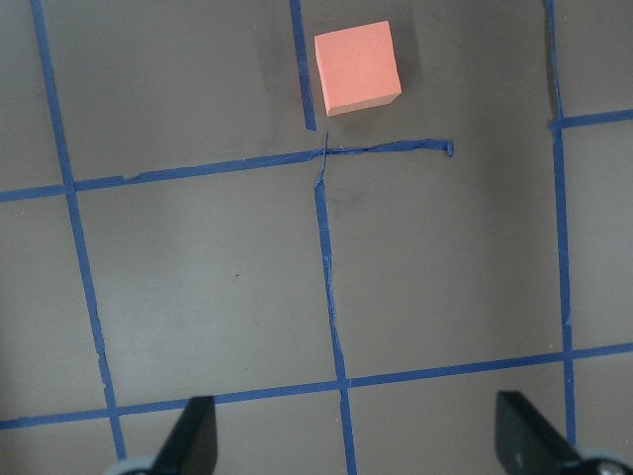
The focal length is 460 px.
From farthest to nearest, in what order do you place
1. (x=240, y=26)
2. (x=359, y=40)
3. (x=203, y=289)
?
(x=203, y=289) > (x=240, y=26) > (x=359, y=40)

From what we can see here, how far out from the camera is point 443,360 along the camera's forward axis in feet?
1.554

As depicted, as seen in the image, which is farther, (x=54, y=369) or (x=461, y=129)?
(x=54, y=369)

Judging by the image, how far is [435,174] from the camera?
1.465ft

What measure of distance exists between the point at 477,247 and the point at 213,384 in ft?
0.994

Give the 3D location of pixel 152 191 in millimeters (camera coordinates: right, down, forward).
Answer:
(-161, -46, 447)

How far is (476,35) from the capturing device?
0.428 metres

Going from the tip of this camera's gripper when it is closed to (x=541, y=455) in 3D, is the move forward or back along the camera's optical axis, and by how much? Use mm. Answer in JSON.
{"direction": "back", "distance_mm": 46}

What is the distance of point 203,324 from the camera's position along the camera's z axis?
0.466m

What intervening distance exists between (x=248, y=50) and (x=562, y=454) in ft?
1.350

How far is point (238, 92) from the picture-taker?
17.11 inches

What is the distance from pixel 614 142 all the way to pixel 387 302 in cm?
26.9

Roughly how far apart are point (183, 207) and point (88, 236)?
0.099 m

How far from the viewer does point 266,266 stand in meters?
0.459

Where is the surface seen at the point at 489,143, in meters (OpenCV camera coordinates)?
(0.165, -0.092, 0.443)

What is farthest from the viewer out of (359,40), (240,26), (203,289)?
(203,289)

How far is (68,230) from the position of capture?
0.452 m

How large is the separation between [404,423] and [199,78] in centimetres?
40.3

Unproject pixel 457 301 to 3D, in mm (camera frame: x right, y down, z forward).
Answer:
(141, 63, 465)

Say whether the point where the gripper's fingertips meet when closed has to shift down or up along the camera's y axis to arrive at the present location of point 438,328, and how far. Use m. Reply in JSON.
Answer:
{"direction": "down", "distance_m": 0.033}

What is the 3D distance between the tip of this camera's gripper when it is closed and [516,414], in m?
0.054

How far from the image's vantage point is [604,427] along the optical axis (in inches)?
19.11

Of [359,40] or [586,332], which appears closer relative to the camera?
[359,40]

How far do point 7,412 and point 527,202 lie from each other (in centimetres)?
57.6

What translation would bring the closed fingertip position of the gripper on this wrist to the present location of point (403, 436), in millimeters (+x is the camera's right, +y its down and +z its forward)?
(78, 152, 325)

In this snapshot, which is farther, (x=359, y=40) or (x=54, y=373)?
(x=54, y=373)

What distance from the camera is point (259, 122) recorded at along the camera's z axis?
1.439ft
